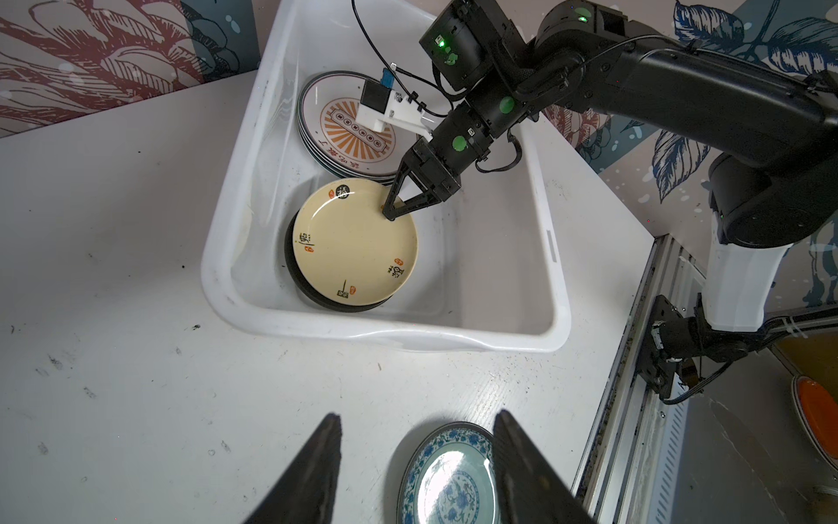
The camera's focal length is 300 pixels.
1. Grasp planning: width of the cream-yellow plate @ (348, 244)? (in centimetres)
13.9
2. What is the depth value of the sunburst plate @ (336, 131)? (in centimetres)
42.1
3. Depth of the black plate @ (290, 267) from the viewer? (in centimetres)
32.9
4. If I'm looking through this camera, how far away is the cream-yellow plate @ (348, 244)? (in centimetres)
37.7
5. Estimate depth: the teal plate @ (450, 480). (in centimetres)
33.1
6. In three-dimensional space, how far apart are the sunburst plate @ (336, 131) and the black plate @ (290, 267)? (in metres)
0.203
